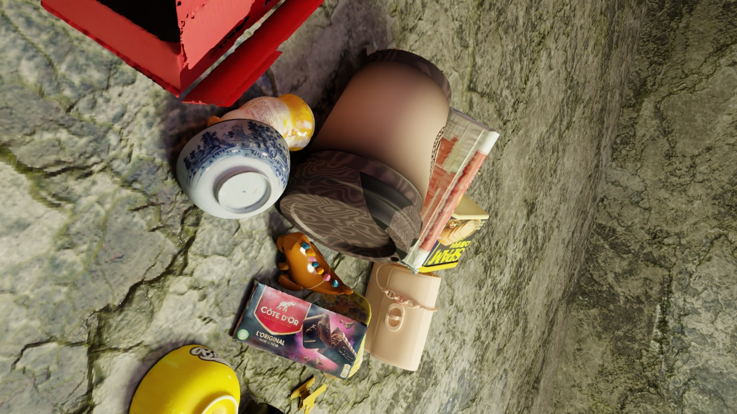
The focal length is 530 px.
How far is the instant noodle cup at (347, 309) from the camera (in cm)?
73.9
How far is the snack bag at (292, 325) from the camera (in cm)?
64.8
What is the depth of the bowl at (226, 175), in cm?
51.8
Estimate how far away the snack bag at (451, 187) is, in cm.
73.6
